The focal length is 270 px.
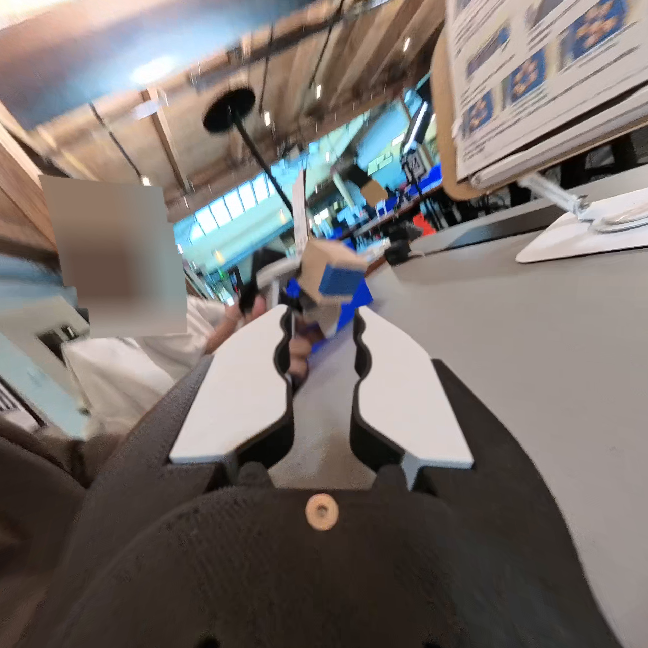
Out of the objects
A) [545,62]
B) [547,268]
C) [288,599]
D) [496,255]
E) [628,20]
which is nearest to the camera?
[288,599]

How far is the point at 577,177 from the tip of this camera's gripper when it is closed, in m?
2.71

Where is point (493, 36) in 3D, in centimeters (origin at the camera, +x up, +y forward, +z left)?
(33.4, 31.6, -19.7)

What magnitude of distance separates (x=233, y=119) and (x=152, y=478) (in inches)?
91.47

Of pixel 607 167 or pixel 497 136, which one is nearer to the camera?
pixel 497 136

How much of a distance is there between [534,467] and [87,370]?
4.466 feet

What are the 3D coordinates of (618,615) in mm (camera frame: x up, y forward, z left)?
(-120, 112, -121)

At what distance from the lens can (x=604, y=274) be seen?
0.28m

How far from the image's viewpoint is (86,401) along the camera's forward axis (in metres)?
1.01

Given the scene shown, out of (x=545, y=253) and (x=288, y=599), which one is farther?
(x=545, y=253)

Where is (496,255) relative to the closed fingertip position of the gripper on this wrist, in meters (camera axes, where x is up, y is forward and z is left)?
(0.114, 0.331, -0.304)

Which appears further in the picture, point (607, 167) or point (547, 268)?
point (607, 167)

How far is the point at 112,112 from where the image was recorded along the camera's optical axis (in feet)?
10.39

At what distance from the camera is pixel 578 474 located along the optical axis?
0.16m

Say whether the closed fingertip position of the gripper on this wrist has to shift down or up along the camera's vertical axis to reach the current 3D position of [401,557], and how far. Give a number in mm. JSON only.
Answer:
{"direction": "down", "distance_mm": 46}

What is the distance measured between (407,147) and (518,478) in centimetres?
243.1

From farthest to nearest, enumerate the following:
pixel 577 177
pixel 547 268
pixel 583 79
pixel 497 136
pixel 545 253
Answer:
pixel 577 177 → pixel 545 253 → pixel 547 268 → pixel 497 136 → pixel 583 79

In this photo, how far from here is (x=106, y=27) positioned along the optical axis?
1.85m

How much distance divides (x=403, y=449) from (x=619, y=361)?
23.8 centimetres

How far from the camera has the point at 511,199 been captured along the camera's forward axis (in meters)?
2.31

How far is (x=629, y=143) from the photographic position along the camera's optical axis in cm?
142.4

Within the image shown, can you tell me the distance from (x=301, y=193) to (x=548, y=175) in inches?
87.48

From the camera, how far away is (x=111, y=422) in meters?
1.01

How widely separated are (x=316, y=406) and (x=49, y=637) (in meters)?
0.36

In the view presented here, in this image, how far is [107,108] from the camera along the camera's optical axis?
121.89 inches

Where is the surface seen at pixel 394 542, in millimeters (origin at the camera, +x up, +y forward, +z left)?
(-38, 47, -12)

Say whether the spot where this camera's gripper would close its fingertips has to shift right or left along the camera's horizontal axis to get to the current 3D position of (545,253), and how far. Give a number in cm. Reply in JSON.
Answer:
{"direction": "right", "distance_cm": 31.1}
